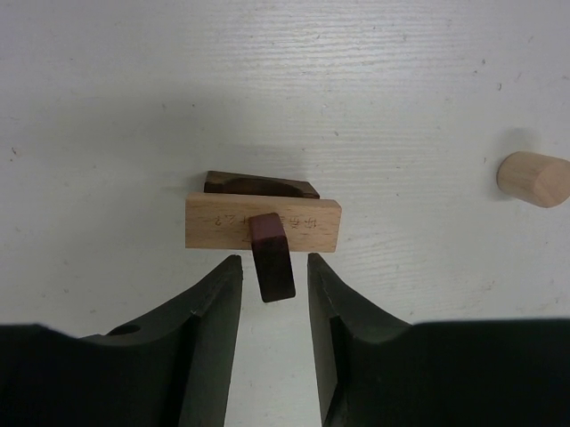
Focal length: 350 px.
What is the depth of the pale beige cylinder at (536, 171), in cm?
21.4
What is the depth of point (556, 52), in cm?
20.6
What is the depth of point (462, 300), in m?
0.258
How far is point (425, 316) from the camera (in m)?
0.258
